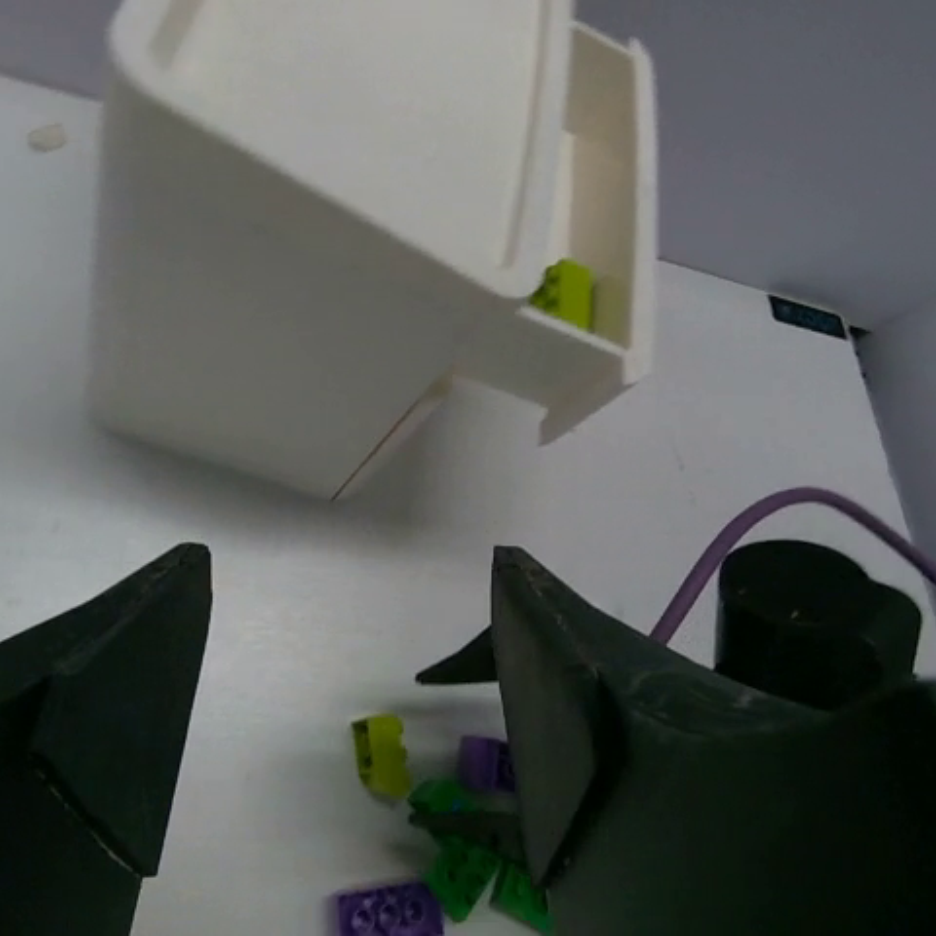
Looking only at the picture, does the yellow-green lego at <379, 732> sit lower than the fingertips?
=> Yes.
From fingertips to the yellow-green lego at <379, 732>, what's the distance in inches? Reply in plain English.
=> The gap between the jaw tips and the yellow-green lego at <379, 732> is about 13.2 inches.
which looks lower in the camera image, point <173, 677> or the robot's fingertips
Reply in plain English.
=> In the camera image, point <173, 677> appears lower than the robot's fingertips.
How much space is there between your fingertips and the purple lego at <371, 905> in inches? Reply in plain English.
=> From the end effector fingertips to the purple lego at <371, 905> it is 14.1 inches.
